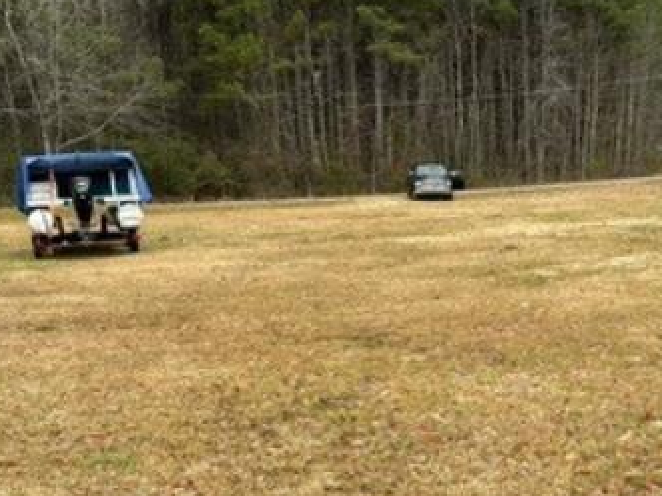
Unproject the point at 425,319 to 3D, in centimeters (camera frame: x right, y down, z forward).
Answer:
(87, 65, 769)

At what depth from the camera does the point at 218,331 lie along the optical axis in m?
7.77

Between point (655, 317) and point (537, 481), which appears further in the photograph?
point (655, 317)

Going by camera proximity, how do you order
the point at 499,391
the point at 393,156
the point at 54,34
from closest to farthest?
the point at 499,391
the point at 54,34
the point at 393,156

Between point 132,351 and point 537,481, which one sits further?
point 132,351

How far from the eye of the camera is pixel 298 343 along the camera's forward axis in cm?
705

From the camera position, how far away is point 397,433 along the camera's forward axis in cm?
464

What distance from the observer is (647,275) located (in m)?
9.38

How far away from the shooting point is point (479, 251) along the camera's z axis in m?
12.7

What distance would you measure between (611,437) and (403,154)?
120 feet

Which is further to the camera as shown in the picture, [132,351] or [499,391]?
[132,351]

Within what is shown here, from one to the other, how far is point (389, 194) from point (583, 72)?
12616mm

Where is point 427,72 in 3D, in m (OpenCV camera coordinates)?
(4.80, -8.71, 40.96)

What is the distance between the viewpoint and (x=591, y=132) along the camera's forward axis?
42.2 meters

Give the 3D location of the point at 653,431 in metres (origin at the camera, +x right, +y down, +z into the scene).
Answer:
(1.67, 0.95, 4.32)

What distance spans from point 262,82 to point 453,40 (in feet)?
32.7

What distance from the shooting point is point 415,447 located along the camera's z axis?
4409mm

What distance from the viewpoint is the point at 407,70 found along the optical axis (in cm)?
4085

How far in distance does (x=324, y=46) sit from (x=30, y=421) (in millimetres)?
36118

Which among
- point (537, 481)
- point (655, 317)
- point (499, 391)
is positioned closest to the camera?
point (537, 481)

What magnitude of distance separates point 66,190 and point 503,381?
13.0 m

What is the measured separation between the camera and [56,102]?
34815 mm

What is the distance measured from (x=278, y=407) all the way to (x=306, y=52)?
3496 centimetres
